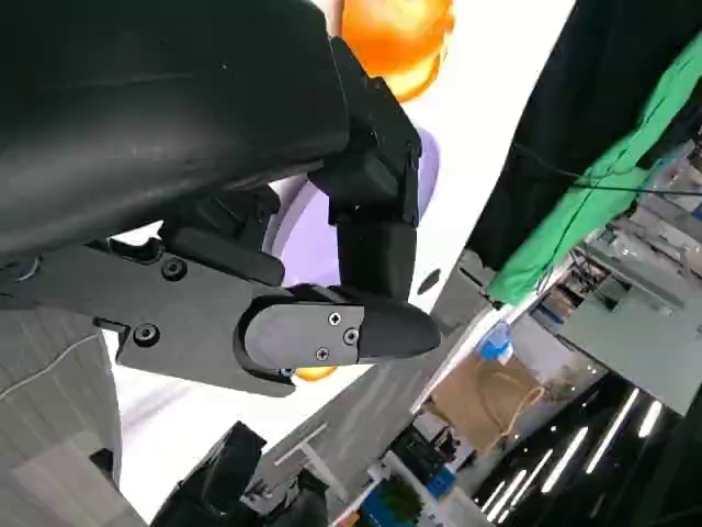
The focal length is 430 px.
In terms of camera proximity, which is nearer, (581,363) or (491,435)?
(491,435)

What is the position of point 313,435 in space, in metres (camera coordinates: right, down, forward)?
(-0.308, 1.206, 3.048)

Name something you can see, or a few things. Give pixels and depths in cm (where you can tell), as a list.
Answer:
- plate (302, 235)
- bun (395, 33): 28.2 cm

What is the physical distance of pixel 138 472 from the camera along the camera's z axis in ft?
1.36

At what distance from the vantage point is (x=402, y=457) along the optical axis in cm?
520.4

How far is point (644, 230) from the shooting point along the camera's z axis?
4.66 metres

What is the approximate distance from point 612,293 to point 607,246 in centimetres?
20.0

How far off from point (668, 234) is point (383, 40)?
5.64 metres

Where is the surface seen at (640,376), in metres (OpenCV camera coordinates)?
(0.722, 0.284, 1.091)

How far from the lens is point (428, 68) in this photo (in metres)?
0.32

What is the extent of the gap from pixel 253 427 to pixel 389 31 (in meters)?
0.50

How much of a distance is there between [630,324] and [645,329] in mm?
39

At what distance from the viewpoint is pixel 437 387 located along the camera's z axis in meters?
1.36

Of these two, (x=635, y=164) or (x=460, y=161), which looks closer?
(x=460, y=161)

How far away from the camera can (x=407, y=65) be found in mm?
305

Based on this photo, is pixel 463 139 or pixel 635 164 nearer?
pixel 463 139

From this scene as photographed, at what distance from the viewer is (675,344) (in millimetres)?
1144

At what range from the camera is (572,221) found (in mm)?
803
